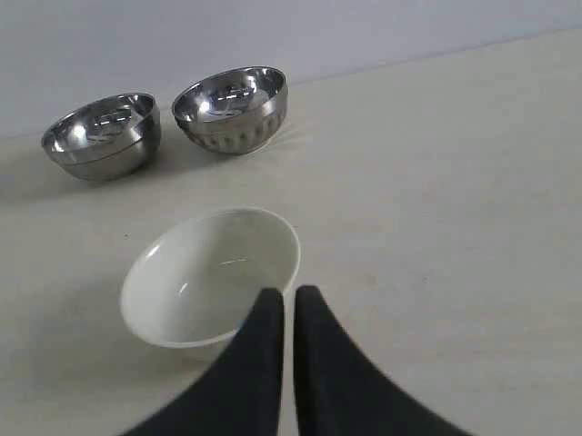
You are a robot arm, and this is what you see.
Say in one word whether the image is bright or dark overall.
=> Bright
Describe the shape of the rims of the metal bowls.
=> Round
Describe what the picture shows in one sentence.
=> A white bowl and two shiny metal bowls sit on a pale wooden surface, with dark gripper fingers at the bottom edge.
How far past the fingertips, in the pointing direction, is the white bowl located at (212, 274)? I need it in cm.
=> 22.3
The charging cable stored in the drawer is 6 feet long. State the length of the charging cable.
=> The charging cable is 6 feet long.
